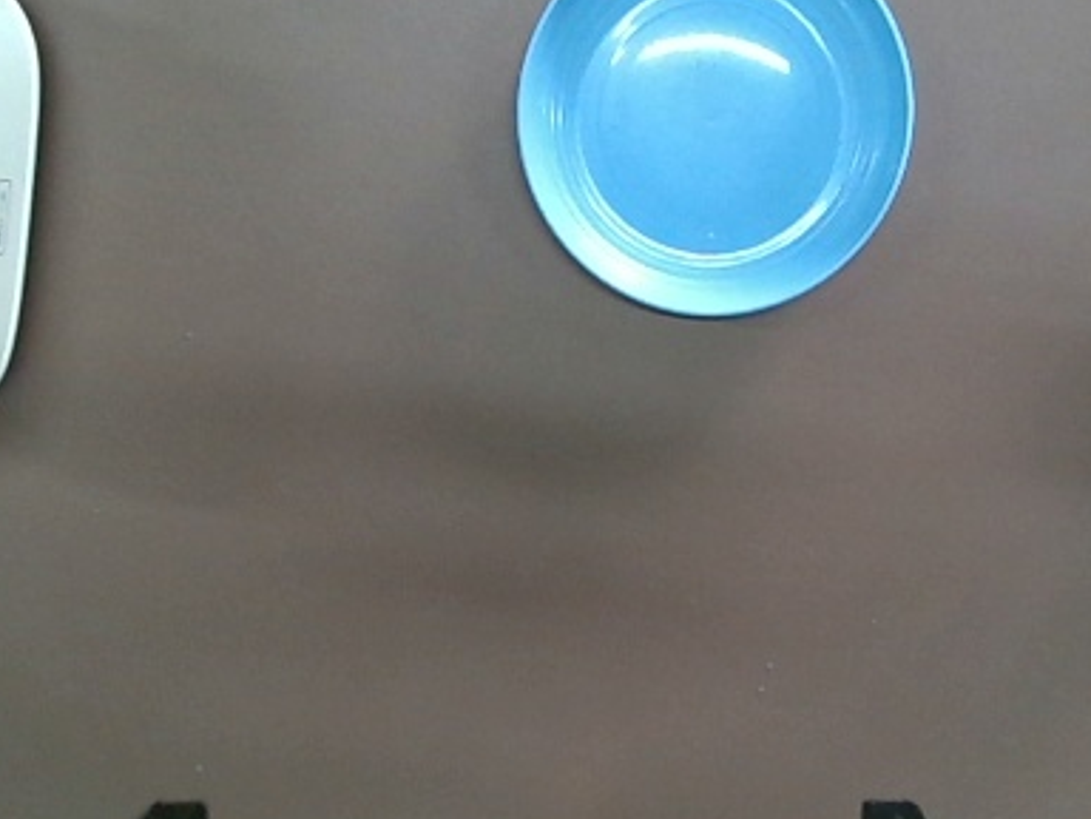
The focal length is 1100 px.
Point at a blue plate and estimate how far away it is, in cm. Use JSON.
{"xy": [717, 98], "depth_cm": 56.9}
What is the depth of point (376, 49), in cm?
56.4
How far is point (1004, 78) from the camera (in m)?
0.576
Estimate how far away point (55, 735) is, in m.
0.647
